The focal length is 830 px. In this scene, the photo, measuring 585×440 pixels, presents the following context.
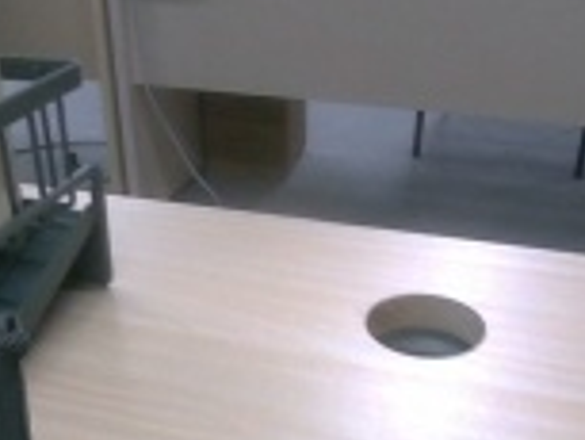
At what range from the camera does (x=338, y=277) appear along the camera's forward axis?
1.286 feet

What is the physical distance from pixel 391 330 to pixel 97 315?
0.128m

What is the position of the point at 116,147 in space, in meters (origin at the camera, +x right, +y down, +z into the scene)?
(-0.380, -0.153, 1.808)

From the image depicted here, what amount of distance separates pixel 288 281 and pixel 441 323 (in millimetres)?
73

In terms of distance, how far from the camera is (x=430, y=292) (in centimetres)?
37.8

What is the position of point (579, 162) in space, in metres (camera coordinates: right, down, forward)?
(0.731, -0.142, 2.163)

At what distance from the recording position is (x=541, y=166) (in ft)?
7.276

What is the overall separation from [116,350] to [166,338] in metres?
0.021

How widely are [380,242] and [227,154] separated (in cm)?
171.4

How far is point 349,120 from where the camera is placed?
2518 mm

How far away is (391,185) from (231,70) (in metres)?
0.601

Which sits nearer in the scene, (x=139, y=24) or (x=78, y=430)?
(x=78, y=430)

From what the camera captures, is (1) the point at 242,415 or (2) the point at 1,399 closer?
(2) the point at 1,399

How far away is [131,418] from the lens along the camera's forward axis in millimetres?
295

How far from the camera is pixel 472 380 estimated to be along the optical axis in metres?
0.318

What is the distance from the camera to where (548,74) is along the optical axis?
4.899 feet

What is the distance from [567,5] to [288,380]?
4.174 feet

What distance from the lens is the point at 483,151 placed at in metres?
2.310

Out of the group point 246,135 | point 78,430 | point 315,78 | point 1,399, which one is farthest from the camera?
point 246,135

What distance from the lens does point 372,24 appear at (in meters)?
1.541

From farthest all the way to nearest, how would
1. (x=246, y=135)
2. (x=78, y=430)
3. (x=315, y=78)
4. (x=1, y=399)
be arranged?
(x=246, y=135), (x=315, y=78), (x=78, y=430), (x=1, y=399)

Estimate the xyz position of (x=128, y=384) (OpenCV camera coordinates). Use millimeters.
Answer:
(-63, 63, 314)

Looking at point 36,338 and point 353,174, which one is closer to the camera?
point 36,338
